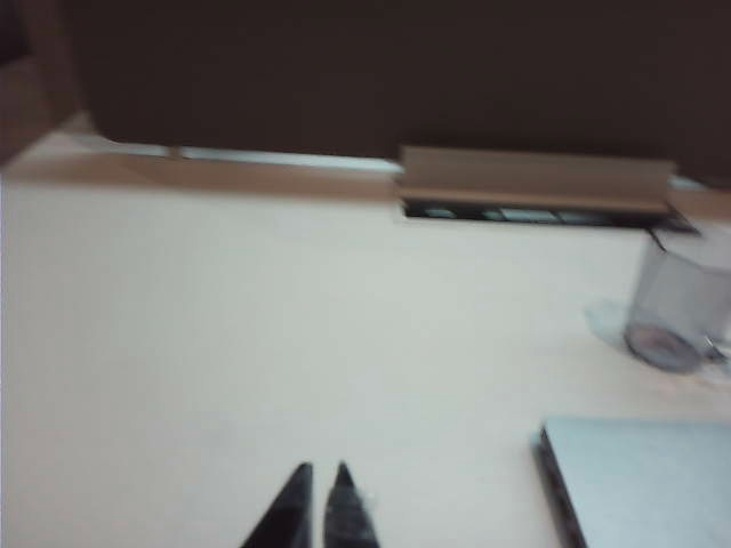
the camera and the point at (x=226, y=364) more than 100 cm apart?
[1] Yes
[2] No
[2] No
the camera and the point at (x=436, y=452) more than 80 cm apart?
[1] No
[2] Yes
[1] No
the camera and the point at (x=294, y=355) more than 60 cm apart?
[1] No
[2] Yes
[1] No
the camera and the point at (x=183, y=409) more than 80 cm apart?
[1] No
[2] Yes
[1] No
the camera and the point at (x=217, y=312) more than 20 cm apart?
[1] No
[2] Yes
[2] Yes
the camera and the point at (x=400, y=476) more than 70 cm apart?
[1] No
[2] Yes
[1] No
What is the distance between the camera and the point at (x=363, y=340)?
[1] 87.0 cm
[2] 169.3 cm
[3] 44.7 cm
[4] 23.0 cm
[3] 44.7 cm
